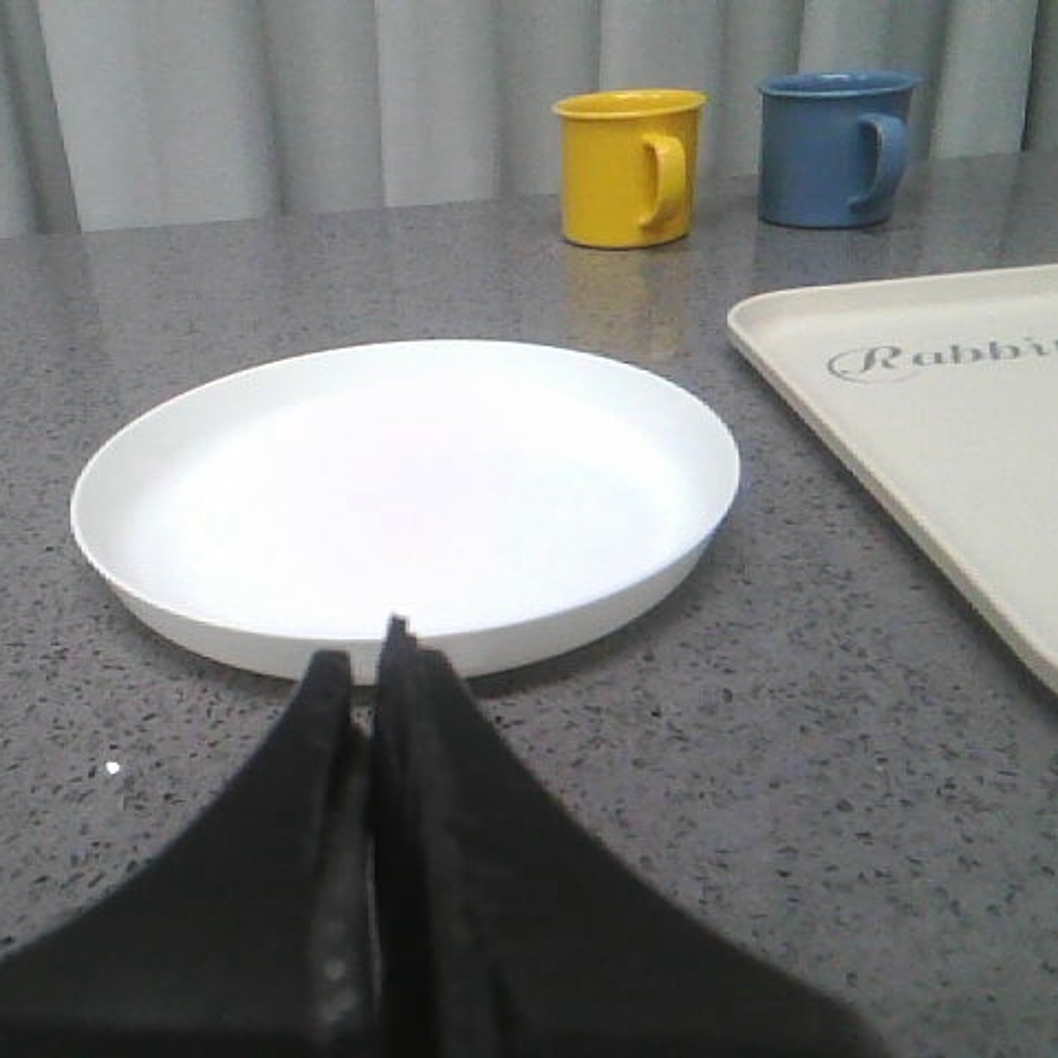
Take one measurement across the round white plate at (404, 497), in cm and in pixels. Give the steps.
Actual size ~ 17.0 cm
Opposite edges: (71, 524), (734, 497)
Apparent size = sqrt((734 - 71)**2 + (524 - 497)**2) = 664 px
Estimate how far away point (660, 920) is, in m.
0.069
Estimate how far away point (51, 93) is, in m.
0.686
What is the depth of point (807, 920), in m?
0.178
